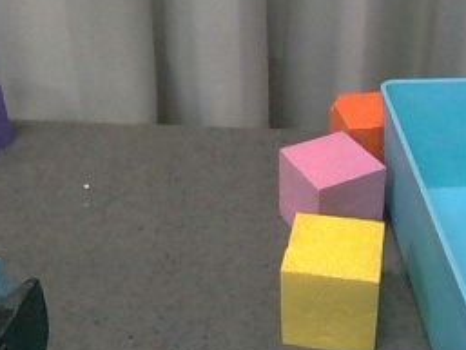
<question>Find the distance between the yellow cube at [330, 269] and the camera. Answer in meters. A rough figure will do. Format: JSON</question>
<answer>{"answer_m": 0.44}</answer>
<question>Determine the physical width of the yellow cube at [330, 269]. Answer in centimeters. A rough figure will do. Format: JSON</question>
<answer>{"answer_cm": 6}</answer>
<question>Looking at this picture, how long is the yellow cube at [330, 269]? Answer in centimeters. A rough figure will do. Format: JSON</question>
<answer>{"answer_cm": 8}</answer>
